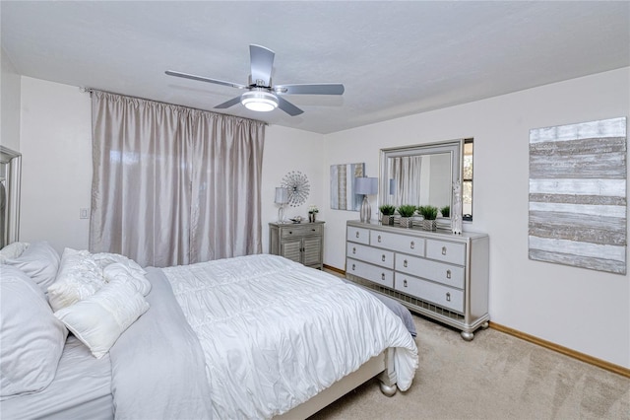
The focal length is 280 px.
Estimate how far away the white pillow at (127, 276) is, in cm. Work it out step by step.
Endpoints: (103, 269), (151, 288)
Physical span ≈ 34.3 cm
Span in pixels = √((151 − 103)² + (288 − 269)²) = 52 px
Depth = focal length × physical span ÷ span in pixels = 280 × 34.3 ÷ 52 = 184.7 cm
